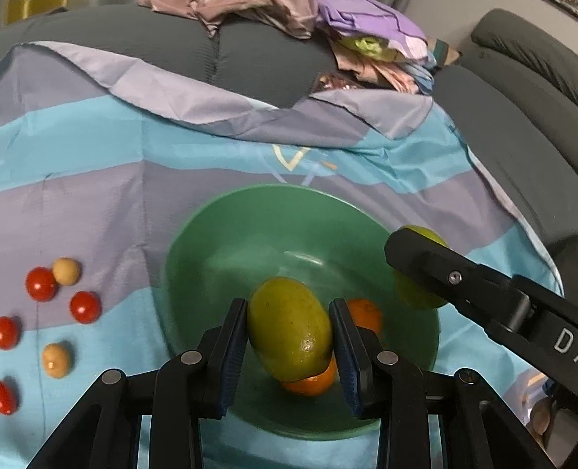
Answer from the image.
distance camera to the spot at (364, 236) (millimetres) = 258
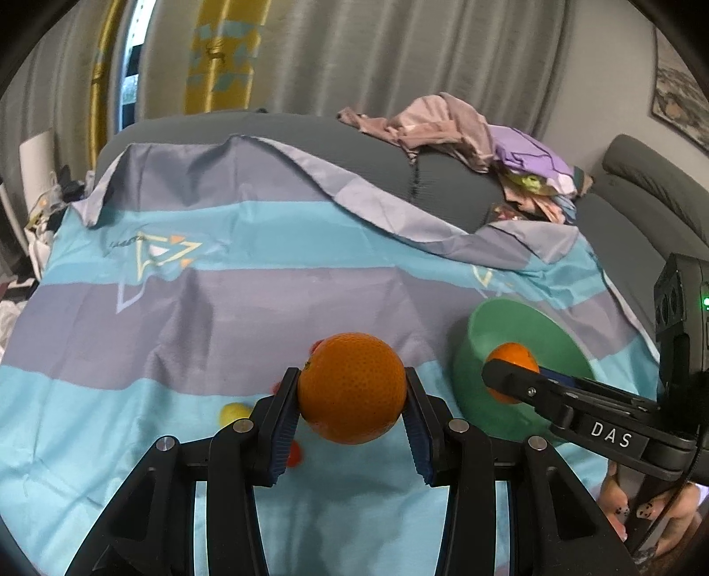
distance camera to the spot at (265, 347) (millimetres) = 284
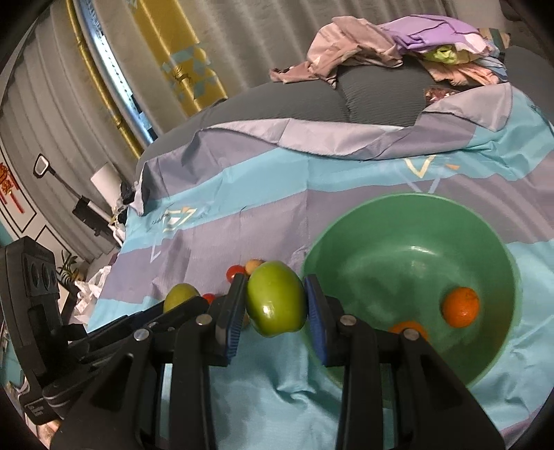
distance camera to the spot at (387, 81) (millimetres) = 393
